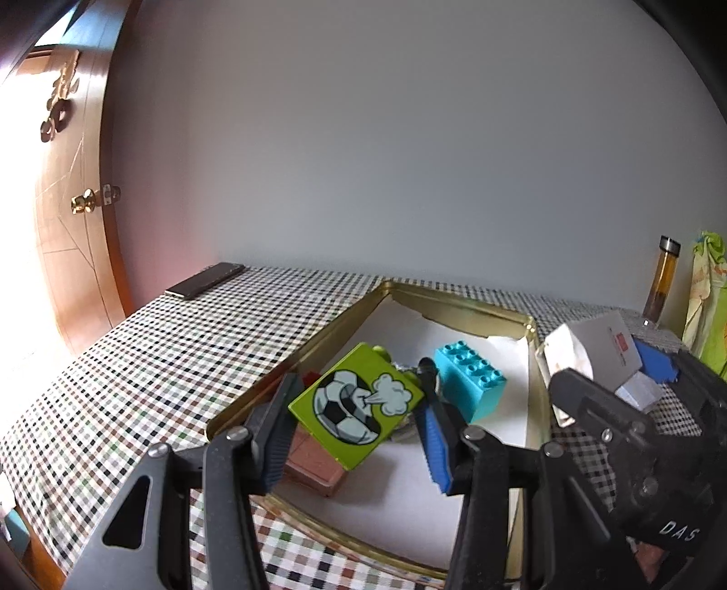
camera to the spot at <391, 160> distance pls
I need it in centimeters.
45.0 cm or so.
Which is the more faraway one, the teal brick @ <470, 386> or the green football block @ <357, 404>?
The teal brick lies farther out.
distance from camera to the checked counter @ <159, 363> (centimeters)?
It's 24.8 cm away.
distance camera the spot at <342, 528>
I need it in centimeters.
The spot at <342, 528> sits about 12.3 cm away.
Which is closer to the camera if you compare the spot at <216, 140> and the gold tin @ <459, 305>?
Pretty sure it's the gold tin @ <459, 305>.
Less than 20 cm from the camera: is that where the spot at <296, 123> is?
no
